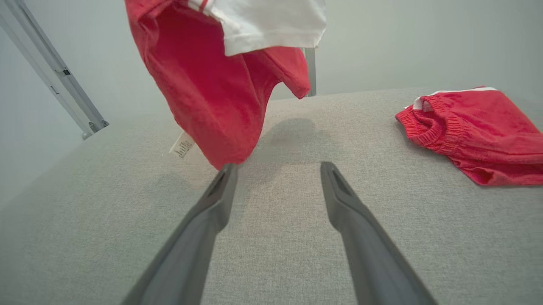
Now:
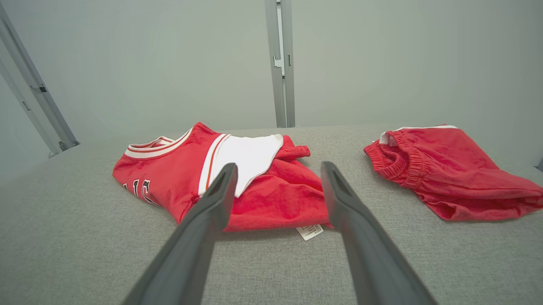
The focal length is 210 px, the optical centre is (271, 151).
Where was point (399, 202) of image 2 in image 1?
[434, 168]
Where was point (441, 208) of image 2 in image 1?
[477, 173]
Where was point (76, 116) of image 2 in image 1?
[101, 96]
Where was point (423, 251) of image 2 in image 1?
[457, 215]
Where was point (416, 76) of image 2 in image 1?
[450, 32]
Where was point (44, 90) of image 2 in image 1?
[68, 72]
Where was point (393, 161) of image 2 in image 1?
[428, 127]
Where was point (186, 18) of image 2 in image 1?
out of view
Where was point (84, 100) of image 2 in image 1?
[106, 80]
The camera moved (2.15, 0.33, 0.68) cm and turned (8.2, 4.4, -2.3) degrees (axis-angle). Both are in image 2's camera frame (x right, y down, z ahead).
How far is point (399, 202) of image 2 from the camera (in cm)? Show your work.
In image 1: (434, 168)
Lens distortion: small
Without the rotation = (434, 168) rotated by (-8.2, -4.4, 2.3) degrees = (412, 203)
Parallax in x = 412 − 399 = 13 px
Pixels from centre = 412 − 271 = 141 px
Depth = (focal length × move right − pixels from centre × move ahead) / parallax = (210 × 2.15 − 141 × 0.68) / 13 = (451.5 − 95.88) / 13 = 355.62 / 13 = 27.4 cm
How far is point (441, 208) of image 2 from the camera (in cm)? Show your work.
In image 1: (477, 173)
Lens distortion: too large to triangulate
Depth ≈ 24.9 cm
